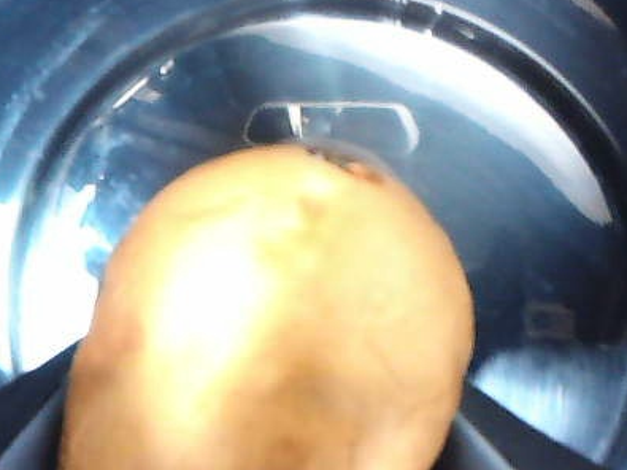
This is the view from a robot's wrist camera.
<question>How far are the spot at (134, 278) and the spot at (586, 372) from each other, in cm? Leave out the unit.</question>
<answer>10.2</answer>
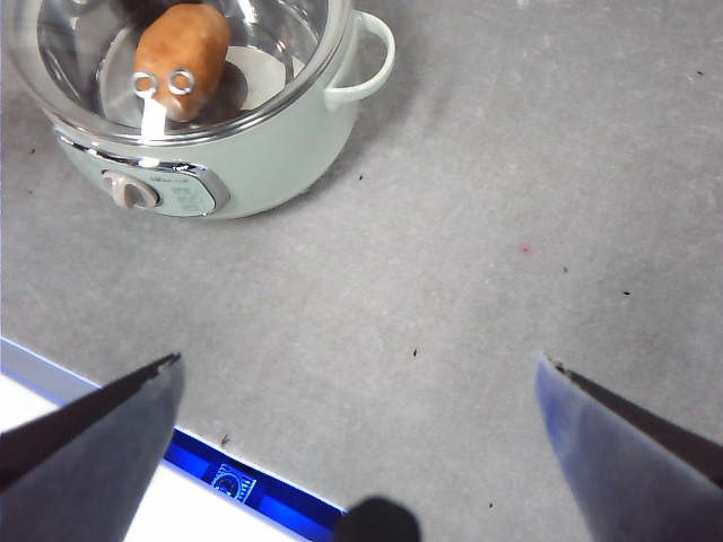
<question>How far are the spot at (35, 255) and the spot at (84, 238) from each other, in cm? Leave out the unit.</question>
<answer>4.2</answer>
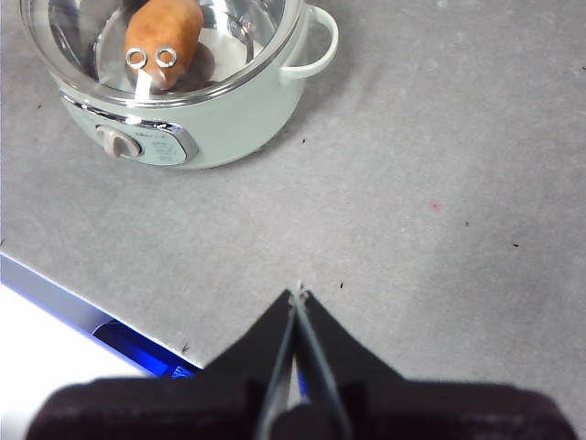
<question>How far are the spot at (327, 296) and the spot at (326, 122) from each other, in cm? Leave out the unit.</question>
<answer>19.7</answer>
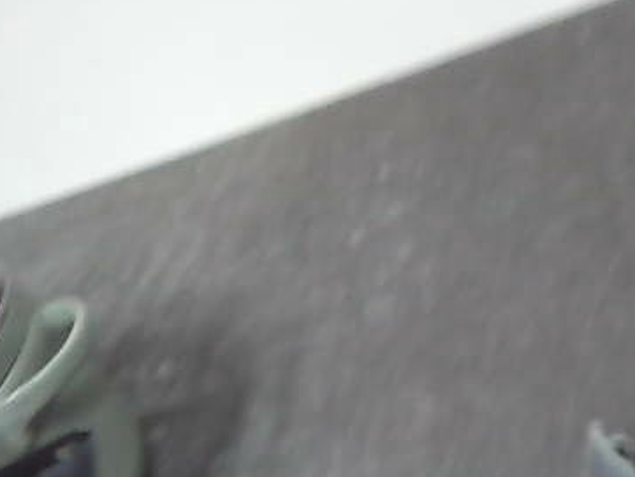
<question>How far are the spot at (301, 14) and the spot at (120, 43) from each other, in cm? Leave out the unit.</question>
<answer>17.8</answer>
